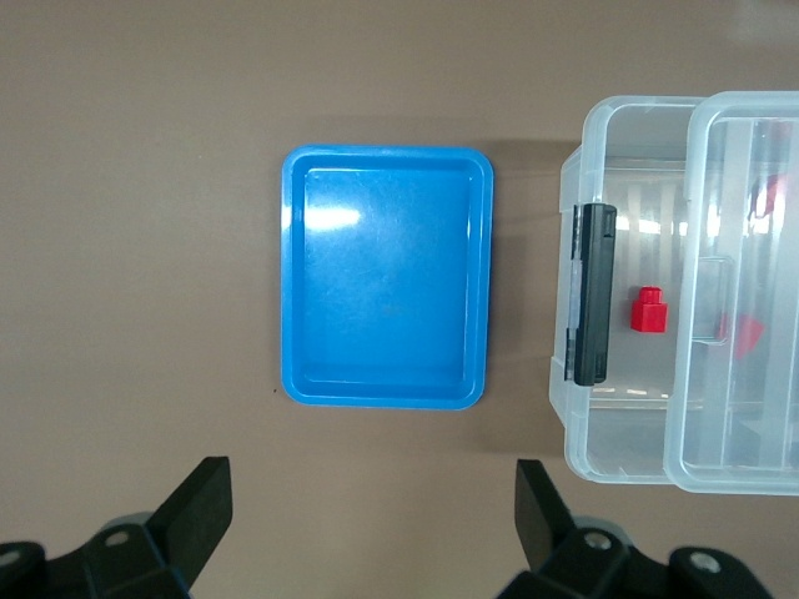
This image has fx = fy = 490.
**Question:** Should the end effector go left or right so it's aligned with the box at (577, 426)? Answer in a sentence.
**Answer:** To line up with the box, the gripper must shift right.

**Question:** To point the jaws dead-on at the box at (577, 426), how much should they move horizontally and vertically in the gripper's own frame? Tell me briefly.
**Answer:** Move the gripper 7.4in to the right and 3.5in down.

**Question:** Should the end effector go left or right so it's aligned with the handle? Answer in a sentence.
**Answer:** To line up with the handle, the gripper must shift right.

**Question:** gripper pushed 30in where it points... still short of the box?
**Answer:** No

